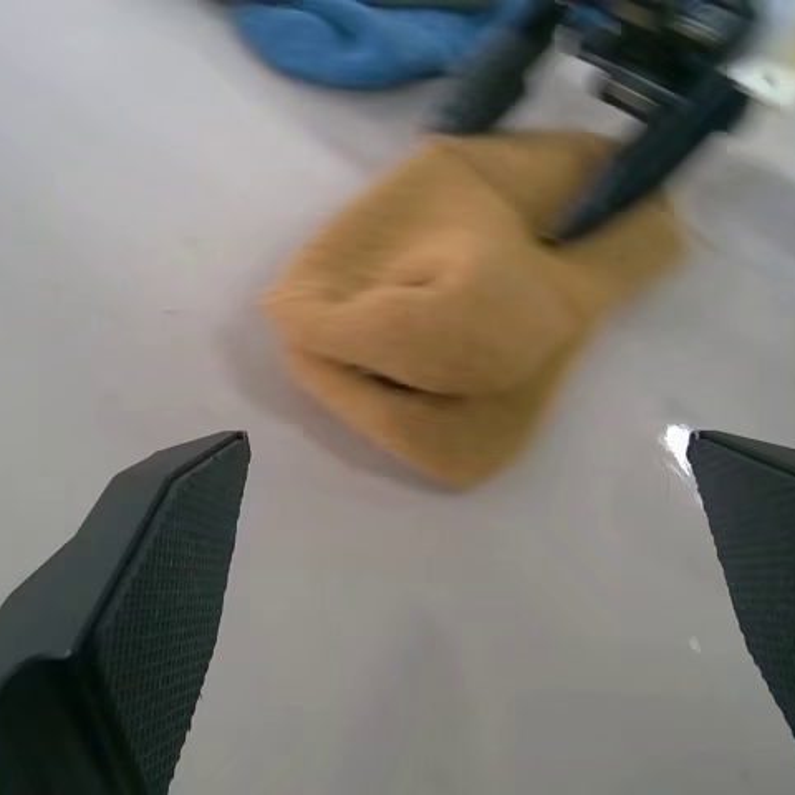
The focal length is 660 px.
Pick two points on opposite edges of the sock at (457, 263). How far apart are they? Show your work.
Physical span ≈ 7.6 cm
Edges: (367, 187), (570, 360)
Apparent span = √((570 - 367)² + (360 - 187)²) = 267 px
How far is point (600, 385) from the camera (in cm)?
18.8
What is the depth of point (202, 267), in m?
0.168
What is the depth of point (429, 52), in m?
0.263
